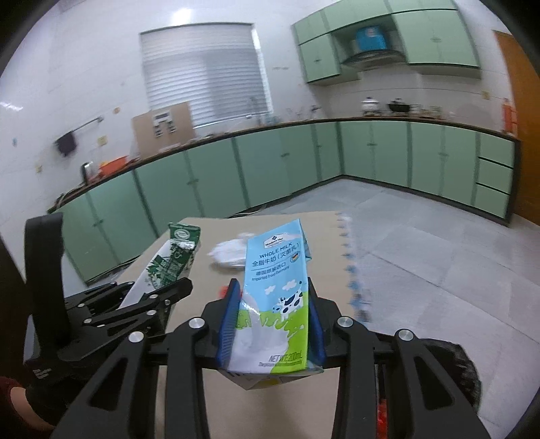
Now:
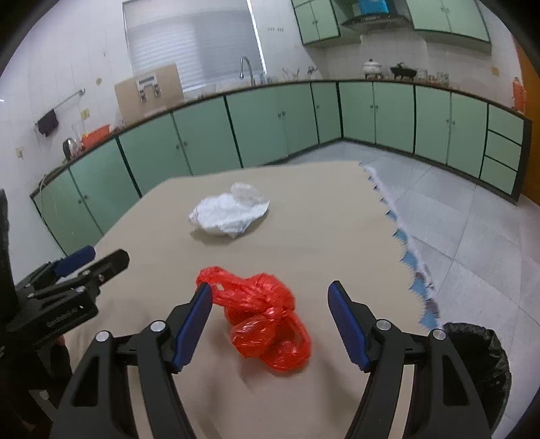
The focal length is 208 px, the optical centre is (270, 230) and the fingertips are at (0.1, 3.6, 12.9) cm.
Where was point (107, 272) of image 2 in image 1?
[173, 297]
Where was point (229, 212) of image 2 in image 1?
[237, 253]
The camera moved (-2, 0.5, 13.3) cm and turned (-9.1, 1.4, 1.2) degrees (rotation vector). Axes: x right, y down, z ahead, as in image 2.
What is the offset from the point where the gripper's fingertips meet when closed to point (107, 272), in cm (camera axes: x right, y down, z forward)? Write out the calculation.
Match in image 1: (173, 297)
Lens distortion: too large to triangulate
Estimated depth ≈ 11.6 cm
Right of the camera ≈ -12.0 cm
Down from the camera ≈ 3.1 cm
Offset = (right, down, depth) - fingertips = (-12.0, 3.1, 11.6) - (0.1, 3.6, 12.9) = (-12.1, -0.5, -1.3) cm
If I closed now, would that point be between the fingertips? no
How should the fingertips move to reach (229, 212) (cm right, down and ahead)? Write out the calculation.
Match in image 1: (237, 253)
Lens distortion: small
Without the rotation = (237, 253) rotated by (9.1, -1.4, -1.2) degrees = (232, 221)
Shift in y = 221 - 212 = 9 px, too small to triangulate
Estimated depth ≈ 26.9 cm
Right of the camera = (x - centre x) · depth / focal length = (229 - 270) · 26.9 / 208 = -5.3 cm
Down from the camera = (y - centre y) · depth / focal length = (212 - 230) · 26.9 / 208 = -2.3 cm
Offset = (right, down, depth) - fingertips = (-5.3, -2.3, 26.9) - (0.1, 3.6, 12.9) = (-5.4, -5.9, 14.0) cm
If I closed now, would that point be between the fingertips? no
